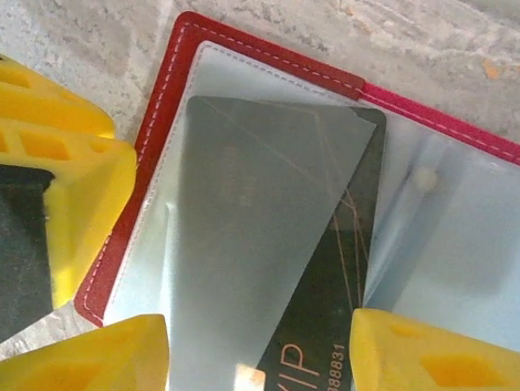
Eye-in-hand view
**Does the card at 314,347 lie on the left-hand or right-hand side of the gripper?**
Right.

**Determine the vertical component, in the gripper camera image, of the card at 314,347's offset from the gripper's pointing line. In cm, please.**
2 cm down.

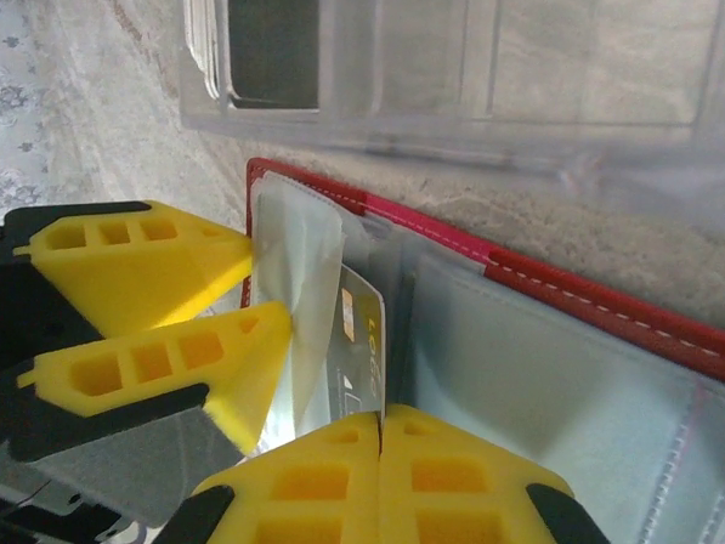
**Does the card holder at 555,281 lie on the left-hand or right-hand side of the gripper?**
Right.

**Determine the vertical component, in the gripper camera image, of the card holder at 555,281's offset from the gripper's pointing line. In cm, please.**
3 cm up.

